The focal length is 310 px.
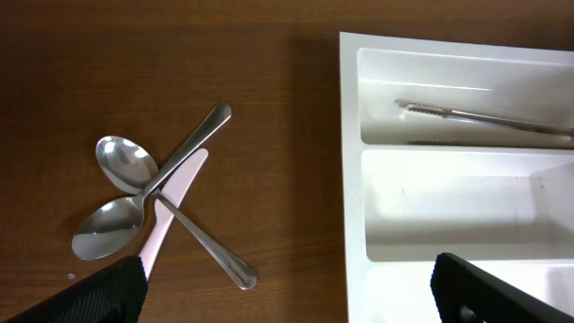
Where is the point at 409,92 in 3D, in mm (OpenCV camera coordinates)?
(140, -79, 343)

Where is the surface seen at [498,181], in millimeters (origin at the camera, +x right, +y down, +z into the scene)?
(234, 22, 329)

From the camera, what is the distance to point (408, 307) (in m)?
0.29

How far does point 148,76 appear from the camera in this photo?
32.0cm

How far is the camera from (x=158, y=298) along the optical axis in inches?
10.72

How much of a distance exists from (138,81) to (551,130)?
18.36 inches

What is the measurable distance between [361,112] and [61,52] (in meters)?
0.32

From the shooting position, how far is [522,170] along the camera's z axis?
0.32 meters

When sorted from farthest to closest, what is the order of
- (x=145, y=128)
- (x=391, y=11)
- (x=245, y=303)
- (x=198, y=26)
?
(x=391, y=11) > (x=198, y=26) > (x=145, y=128) > (x=245, y=303)

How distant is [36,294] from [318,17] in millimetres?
393

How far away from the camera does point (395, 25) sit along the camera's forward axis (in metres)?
0.36

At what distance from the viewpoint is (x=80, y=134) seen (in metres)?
0.30

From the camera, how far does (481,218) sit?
0.32 metres

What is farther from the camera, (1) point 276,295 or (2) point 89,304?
(1) point 276,295

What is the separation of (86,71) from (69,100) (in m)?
0.04

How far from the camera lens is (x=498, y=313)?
0.216 feet

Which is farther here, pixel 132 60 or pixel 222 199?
pixel 132 60

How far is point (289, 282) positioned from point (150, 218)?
0.14m

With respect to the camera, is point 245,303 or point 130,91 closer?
point 245,303

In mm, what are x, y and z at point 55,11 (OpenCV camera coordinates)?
(-247, -160, 327)

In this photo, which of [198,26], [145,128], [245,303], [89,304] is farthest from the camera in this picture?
[198,26]

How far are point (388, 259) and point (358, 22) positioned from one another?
0.27 m

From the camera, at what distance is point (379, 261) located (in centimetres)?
25.5
